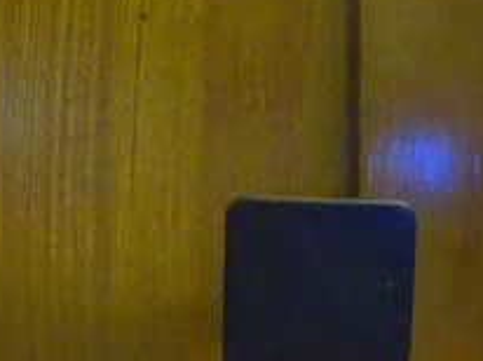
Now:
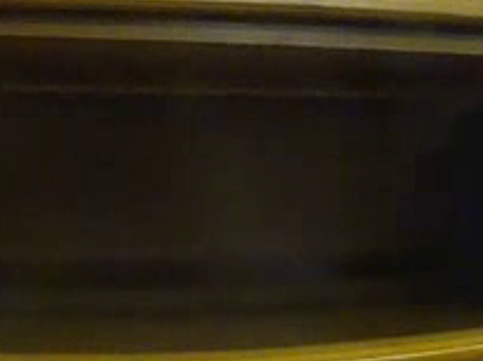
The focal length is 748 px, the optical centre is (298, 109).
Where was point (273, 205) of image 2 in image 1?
hidden
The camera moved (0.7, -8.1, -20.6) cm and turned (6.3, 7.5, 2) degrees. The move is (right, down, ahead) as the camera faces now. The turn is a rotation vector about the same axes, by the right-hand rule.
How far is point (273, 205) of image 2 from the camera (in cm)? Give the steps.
In image 1: hidden, so can't triangulate
Depth by eye ≈ 78.7 cm
